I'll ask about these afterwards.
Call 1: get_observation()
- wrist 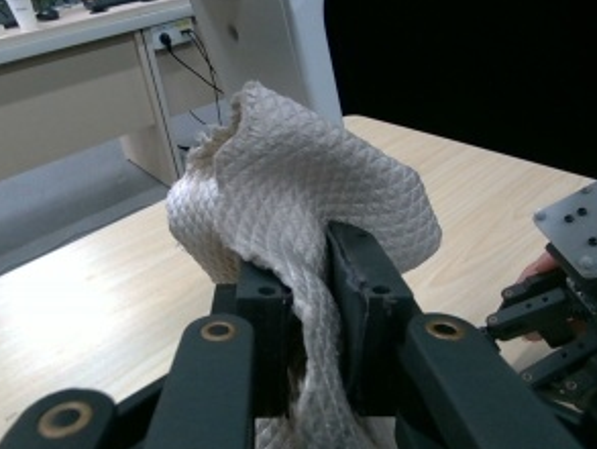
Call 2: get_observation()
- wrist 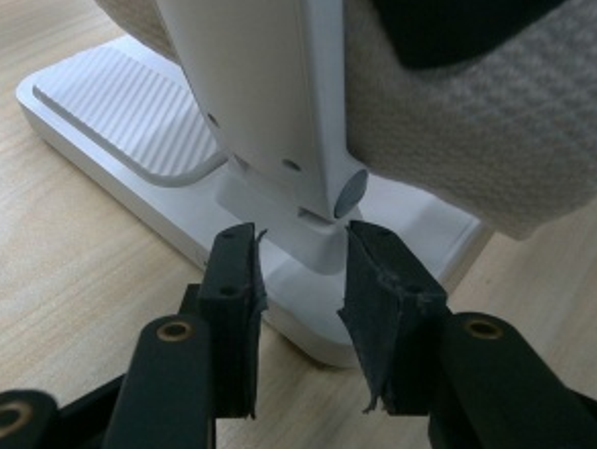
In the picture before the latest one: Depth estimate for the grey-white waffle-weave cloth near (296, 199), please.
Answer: 0.10 m
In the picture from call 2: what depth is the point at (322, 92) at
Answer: 0.07 m
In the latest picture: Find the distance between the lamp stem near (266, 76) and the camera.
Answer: 0.07 m
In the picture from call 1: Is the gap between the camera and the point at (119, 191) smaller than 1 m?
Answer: no
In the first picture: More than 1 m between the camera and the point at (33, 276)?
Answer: no
